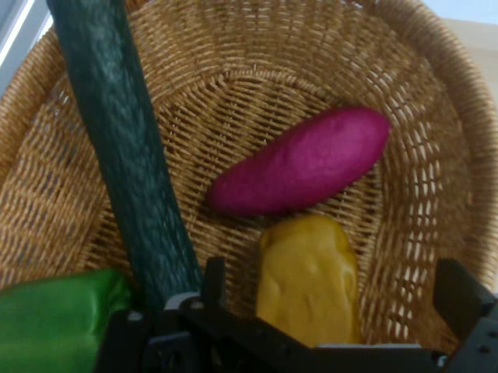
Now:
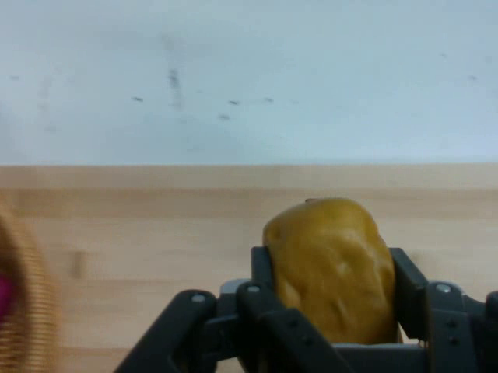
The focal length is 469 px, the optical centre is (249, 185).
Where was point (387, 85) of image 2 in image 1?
out of view
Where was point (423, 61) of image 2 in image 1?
out of view
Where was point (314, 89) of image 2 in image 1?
out of view
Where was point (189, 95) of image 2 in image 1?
out of view
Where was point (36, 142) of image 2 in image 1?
out of view
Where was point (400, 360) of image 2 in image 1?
on the gripper
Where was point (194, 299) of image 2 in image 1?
on the gripper
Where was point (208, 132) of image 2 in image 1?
out of view
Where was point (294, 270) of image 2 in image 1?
moved
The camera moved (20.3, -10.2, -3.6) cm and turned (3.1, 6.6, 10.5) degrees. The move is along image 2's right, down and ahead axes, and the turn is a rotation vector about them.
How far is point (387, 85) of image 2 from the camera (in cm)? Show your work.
In image 1: out of view, so can't triangulate
Estimated depth ≈ 40.4 cm
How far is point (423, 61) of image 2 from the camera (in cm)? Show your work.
In image 1: out of view, so can't triangulate
Estimated depth ≈ 40.9 cm
